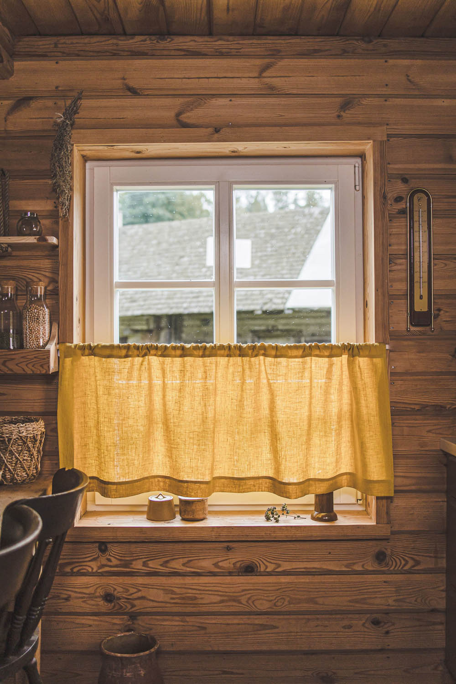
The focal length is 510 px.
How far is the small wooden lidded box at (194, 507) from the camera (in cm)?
193.2
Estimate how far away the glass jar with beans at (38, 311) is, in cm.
185.3
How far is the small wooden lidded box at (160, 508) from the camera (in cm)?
194.0
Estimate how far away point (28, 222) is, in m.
1.869
